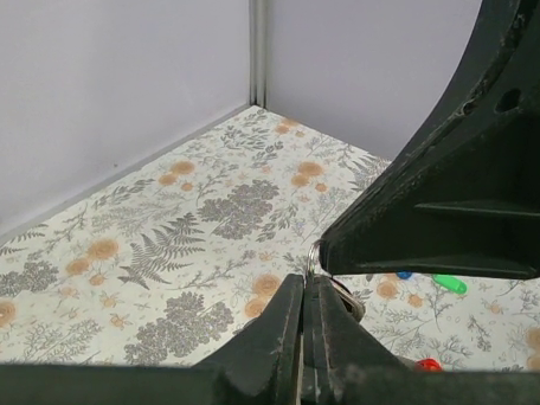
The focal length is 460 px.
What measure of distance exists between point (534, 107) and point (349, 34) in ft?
2.464

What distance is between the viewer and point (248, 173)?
0.807m

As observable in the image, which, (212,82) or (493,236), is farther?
(212,82)

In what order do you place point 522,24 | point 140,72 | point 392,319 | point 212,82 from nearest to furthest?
point 522,24 < point 392,319 < point 140,72 < point 212,82

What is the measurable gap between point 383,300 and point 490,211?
460mm

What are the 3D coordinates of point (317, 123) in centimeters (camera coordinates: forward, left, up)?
(98.0, -10.3, 16.6)

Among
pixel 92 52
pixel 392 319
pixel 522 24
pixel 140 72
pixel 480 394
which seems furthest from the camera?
pixel 140 72

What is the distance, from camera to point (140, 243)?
0.671 m

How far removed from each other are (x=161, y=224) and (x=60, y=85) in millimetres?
238

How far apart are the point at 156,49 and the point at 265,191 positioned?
294 mm

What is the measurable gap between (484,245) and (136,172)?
709 mm

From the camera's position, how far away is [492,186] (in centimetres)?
15.8

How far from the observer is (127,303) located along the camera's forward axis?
58.6 cm

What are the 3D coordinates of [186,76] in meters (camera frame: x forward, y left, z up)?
(0.867, 0.149, 0.228)

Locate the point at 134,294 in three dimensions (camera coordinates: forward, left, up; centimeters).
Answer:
(59.8, 17.1, -11.7)

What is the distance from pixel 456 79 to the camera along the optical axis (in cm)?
16.9

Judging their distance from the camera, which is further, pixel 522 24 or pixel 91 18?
pixel 91 18

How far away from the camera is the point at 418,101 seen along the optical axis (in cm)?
80.8

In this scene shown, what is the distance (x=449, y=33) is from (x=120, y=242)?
0.597m

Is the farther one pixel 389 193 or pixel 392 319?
pixel 392 319

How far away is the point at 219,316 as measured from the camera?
570 mm

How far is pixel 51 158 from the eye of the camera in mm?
717

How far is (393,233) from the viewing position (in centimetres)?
15.6
